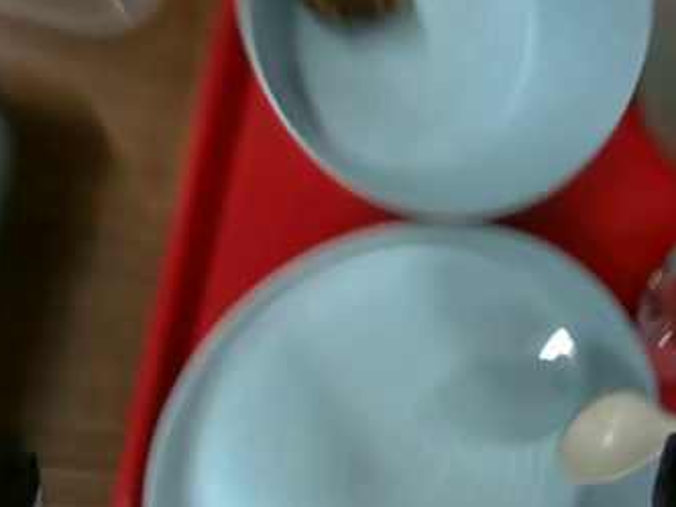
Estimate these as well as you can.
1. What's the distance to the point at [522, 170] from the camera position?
8.0 inches.
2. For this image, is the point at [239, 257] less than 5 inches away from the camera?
Nope.
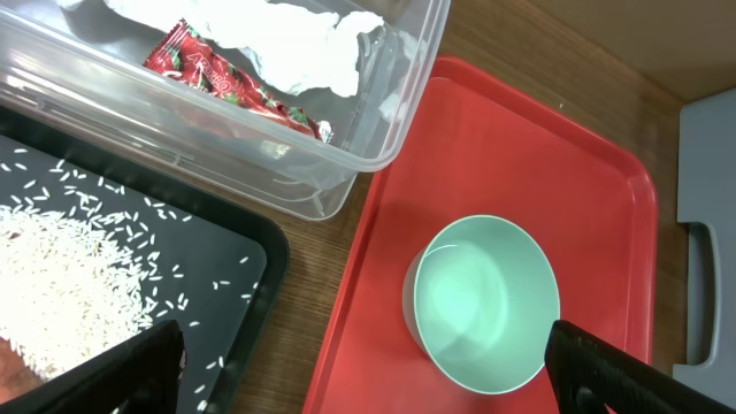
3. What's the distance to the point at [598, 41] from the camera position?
17.1 inches.
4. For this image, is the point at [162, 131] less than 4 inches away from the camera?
Nope.
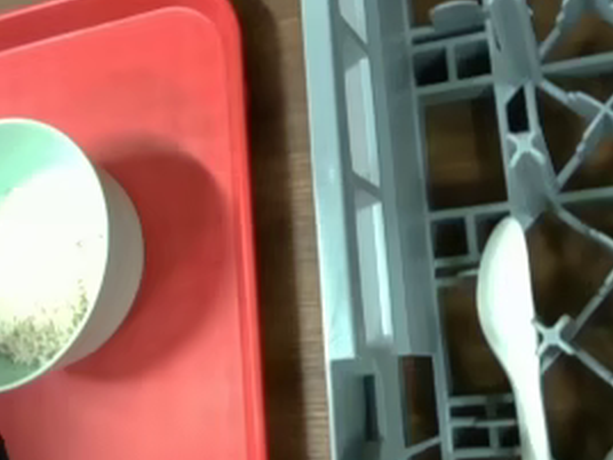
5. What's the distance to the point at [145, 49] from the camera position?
14.8 inches.
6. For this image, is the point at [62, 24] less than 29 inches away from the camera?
Yep.
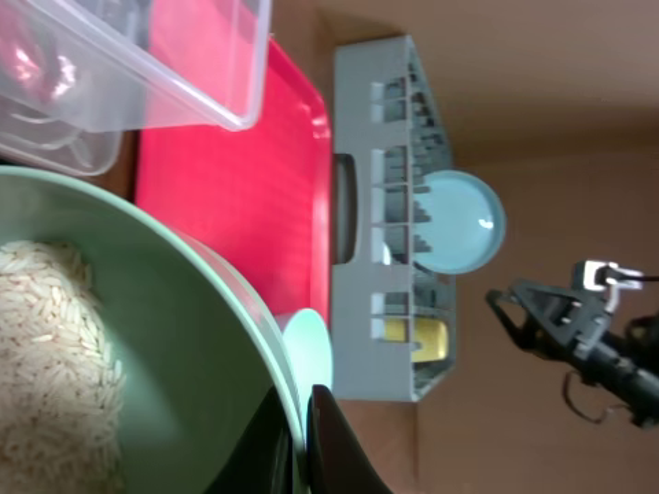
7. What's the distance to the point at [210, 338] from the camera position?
4.6 inches.
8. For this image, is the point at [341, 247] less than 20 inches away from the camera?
Nope.
